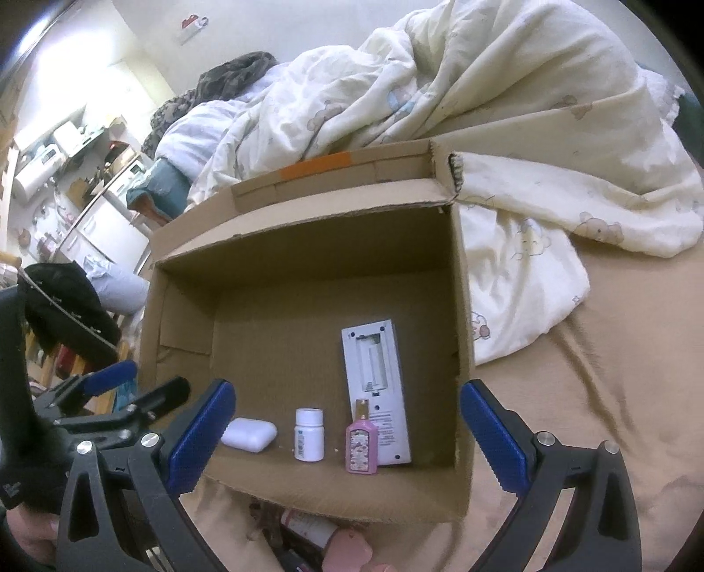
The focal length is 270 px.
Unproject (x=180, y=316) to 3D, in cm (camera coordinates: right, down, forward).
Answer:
(-18.9, 1.2, 25.9)

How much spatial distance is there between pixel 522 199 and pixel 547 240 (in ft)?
0.169

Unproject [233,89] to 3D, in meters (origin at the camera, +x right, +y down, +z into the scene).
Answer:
(-0.357, -0.665, 0.575)

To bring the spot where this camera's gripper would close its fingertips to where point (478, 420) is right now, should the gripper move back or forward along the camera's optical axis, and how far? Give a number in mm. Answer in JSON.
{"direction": "back", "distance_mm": 43}

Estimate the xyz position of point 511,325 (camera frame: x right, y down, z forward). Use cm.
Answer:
(14.0, 1.8, 20.4)

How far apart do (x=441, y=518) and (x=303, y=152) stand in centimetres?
40.0

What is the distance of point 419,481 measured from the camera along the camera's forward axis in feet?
0.525

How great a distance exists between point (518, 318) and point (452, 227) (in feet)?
0.383

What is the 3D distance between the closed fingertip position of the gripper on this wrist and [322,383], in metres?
0.125

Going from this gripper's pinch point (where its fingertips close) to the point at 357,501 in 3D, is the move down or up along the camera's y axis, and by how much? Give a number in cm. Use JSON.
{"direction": "down", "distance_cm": 8.6}

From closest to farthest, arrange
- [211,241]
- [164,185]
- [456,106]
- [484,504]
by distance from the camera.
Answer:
[484,504] < [211,241] < [456,106] < [164,185]

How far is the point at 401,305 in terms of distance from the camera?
0.797ft

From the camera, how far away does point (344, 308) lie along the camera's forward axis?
26.1 centimetres

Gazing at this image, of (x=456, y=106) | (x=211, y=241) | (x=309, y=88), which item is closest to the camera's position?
(x=211, y=241)

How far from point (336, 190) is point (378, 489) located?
0.326 m

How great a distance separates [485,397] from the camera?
3.45 inches

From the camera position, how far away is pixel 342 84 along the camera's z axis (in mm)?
292

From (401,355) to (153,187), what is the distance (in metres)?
0.547

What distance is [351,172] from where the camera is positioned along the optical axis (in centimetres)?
31.3

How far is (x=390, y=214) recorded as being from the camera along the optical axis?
0.533 feet

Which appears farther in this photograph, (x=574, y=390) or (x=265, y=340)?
(x=265, y=340)

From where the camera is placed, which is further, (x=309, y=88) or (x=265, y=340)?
(x=309, y=88)

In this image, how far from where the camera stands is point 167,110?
0.617 metres

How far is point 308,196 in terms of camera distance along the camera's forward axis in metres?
0.336

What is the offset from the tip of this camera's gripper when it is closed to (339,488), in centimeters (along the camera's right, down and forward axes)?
(-0.8, 9.0, 2.7)

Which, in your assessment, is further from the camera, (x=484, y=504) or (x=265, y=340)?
(x=265, y=340)
